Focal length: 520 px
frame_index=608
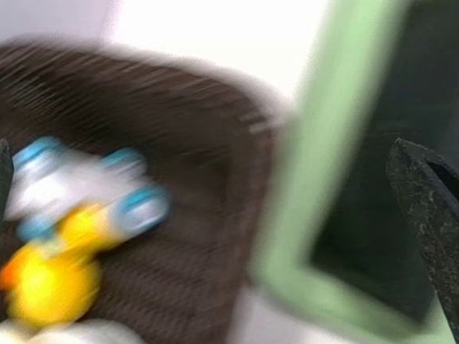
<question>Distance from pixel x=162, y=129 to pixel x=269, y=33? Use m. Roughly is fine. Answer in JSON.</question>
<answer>{"result_m": 0.10}</answer>
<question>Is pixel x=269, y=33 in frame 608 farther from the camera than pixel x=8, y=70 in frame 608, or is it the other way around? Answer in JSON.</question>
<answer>{"result": "pixel x=269, y=33 in frame 608"}</answer>
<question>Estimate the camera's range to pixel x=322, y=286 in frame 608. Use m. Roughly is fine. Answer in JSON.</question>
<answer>{"result_m": 0.30}</answer>
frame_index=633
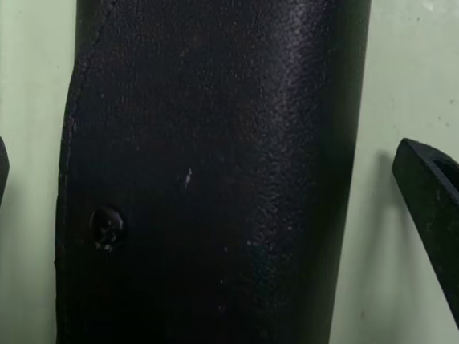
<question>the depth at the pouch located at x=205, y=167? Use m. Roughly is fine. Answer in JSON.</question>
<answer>{"result_m": 0.11}</answer>
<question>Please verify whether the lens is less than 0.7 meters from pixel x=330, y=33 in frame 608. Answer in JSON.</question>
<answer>{"result": true}</answer>
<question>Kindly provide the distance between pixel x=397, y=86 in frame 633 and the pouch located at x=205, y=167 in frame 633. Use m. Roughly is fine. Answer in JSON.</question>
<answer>{"result_m": 0.06}</answer>
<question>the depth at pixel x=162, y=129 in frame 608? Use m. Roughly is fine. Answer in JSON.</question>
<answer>{"result_m": 0.31}</answer>
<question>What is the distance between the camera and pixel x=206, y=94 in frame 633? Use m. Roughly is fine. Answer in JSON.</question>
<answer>{"result_m": 0.11}</answer>
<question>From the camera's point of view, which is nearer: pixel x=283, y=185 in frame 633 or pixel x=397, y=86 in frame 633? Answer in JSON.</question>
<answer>{"result": "pixel x=283, y=185 in frame 633"}</answer>
